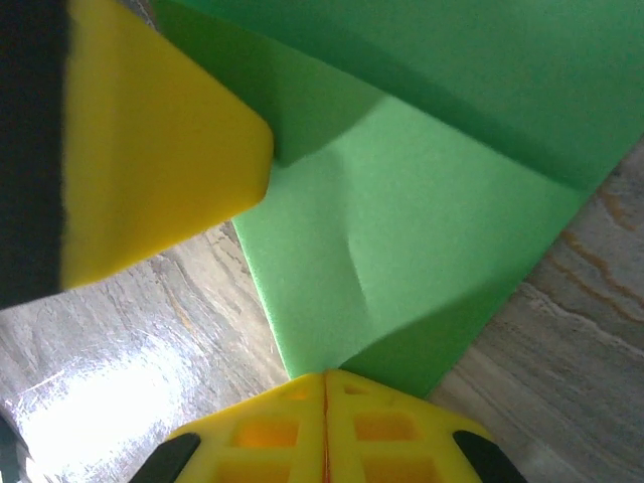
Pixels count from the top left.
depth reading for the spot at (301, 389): 81 mm
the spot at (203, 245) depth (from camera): 106 mm
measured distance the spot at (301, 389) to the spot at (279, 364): 23 mm
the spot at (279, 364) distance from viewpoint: 102 mm
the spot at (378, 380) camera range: 84 mm
